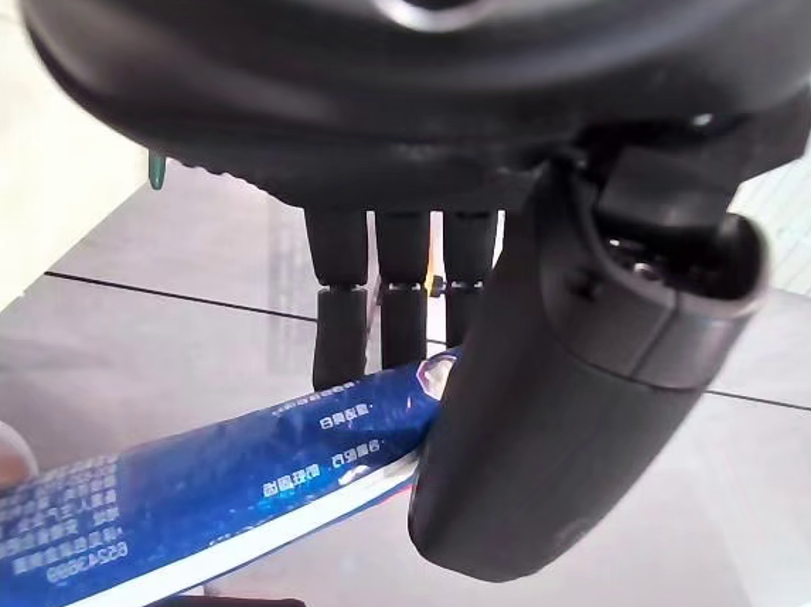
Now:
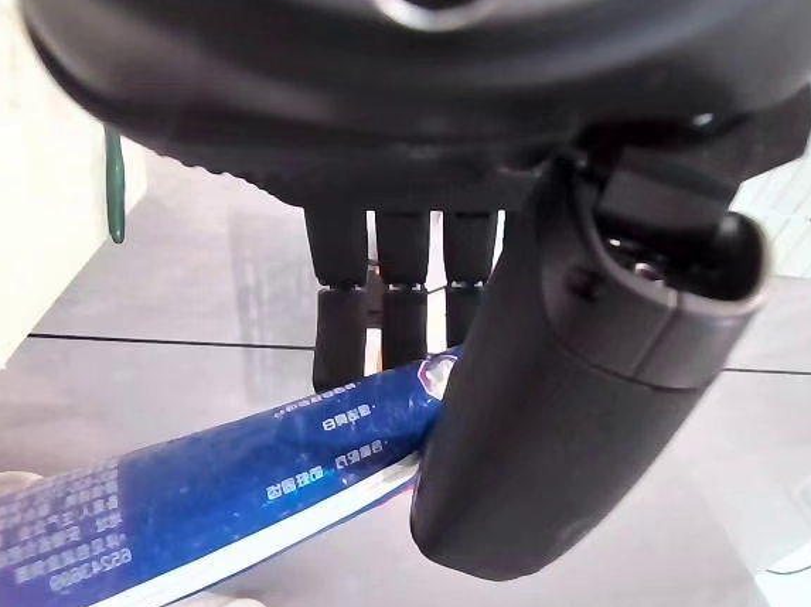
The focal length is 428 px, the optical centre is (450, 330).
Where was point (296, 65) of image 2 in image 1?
on the gripper
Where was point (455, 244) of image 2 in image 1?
on the gripper
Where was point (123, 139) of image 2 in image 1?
moved
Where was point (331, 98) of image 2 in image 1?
on the gripper
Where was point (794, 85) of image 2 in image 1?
on the gripper
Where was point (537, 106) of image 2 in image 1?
on the gripper
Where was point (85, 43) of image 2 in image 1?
on the gripper
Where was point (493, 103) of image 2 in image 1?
on the gripper
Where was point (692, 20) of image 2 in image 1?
on the gripper
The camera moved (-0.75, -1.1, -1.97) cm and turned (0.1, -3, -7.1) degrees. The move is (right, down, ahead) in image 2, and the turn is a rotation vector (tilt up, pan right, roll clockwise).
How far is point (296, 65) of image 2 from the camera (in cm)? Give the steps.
Same point in image 1: it moves with the camera, so can't triangulate
Estimated depth ≈ 4.3 cm
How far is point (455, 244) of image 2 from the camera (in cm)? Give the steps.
Same point in image 1: it moves with the camera, so can't triangulate
Estimated depth ≈ 15.3 cm
